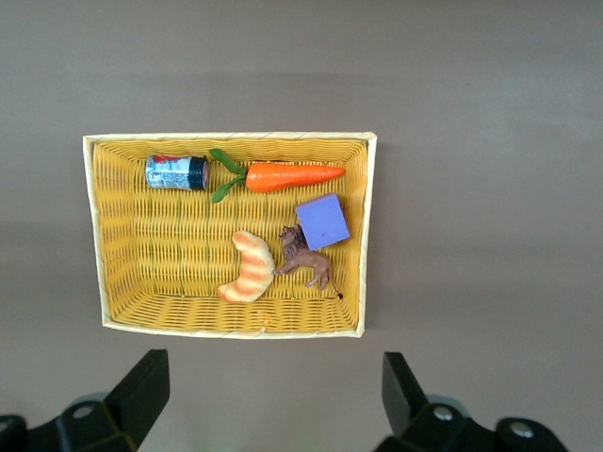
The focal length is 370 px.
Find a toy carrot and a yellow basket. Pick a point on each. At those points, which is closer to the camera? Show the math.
Toy carrot: at (262, 178), depth ≈ 51.9 cm
Yellow basket: at (166, 251), depth ≈ 57.5 cm
Depths: 51.9 < 57.5
Closer to the camera: toy carrot
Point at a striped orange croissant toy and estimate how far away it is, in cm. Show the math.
Location: (256, 273)
Edges: (240, 301), (258, 237)
Apparent size = √((258 - 240)² + (301 - 237)²) = 66 px
True size ≈ 10.2 cm
Distance from the camera = focal length × true size / apparent size = 370 × 10.2 / 66 = 57.2 cm
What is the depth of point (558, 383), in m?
0.612
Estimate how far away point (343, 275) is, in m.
0.561
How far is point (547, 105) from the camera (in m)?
0.533
